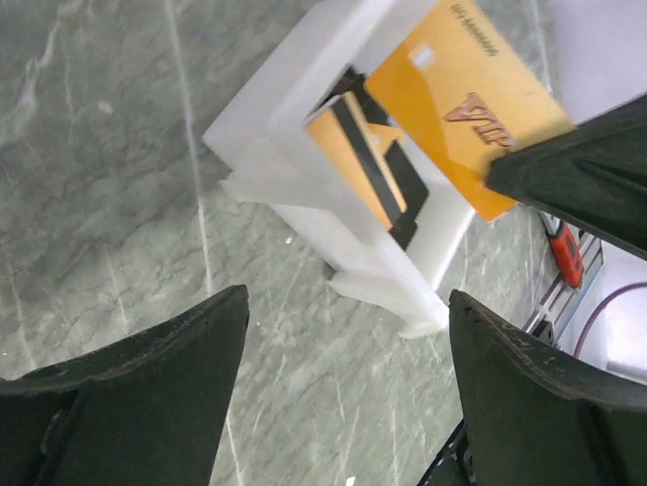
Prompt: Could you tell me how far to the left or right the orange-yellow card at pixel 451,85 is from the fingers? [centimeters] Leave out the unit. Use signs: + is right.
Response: +4.1

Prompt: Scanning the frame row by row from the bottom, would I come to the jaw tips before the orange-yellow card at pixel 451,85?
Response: yes

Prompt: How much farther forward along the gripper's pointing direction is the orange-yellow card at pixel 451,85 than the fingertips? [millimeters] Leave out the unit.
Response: 85

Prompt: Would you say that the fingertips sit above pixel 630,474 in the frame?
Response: yes

